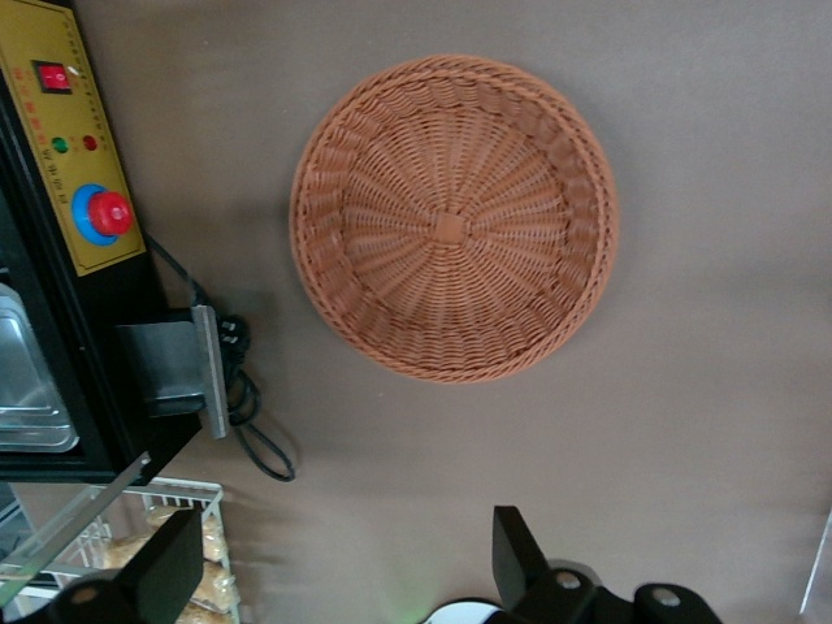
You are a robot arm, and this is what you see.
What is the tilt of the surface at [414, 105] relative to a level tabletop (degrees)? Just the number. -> 58
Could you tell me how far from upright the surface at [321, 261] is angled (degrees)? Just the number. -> 32
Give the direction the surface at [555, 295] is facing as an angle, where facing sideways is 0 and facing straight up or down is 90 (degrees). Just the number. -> 35
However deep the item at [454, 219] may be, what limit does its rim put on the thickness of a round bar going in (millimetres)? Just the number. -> 275
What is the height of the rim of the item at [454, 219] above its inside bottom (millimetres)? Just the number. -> 48
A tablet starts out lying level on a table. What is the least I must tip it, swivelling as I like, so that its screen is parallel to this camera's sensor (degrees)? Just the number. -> 23
